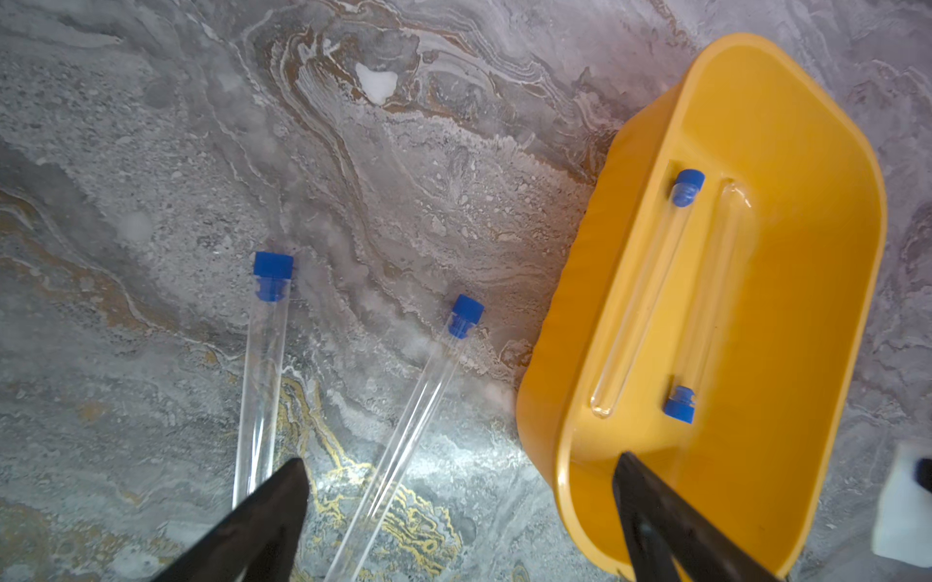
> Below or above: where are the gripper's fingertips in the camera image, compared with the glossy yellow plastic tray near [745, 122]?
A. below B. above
A
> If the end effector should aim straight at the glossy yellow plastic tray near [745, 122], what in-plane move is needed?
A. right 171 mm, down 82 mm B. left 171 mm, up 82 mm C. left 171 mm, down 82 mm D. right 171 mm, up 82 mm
D
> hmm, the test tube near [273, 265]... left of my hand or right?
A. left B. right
A
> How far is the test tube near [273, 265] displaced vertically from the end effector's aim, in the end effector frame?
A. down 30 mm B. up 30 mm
B
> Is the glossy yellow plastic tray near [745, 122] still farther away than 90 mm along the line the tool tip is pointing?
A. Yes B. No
A
